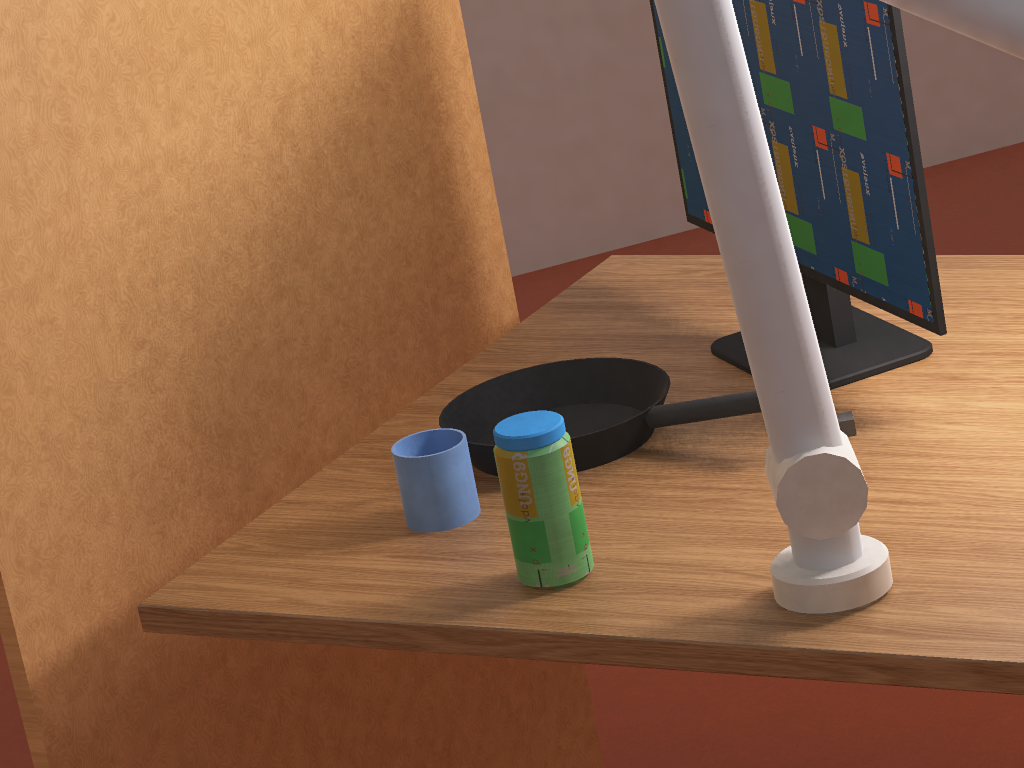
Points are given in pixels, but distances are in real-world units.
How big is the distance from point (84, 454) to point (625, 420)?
0.552m

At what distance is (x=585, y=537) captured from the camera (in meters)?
3.130

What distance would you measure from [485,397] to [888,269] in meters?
0.457

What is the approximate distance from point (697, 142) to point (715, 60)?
76 mm

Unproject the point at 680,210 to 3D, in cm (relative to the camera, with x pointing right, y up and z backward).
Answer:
(35.4, 36.4, -716.4)

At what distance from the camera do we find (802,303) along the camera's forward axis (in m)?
2.904

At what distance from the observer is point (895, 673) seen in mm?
2872

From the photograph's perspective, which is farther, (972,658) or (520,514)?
(520,514)

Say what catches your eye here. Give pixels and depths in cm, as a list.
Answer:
- mug (436, 480): 329.8 cm
- jar (542, 500): 309.3 cm

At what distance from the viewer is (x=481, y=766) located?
4.115m

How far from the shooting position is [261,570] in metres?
3.304

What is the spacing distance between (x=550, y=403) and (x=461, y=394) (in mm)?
99

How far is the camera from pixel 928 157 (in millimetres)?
7293

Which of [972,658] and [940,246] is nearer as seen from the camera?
[972,658]

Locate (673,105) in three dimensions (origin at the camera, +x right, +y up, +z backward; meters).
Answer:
(0.178, 0.307, -3.759)

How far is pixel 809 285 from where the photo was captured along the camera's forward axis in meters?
3.590

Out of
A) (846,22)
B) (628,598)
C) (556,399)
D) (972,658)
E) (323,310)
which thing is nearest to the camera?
(972,658)

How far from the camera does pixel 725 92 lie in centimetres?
282.7
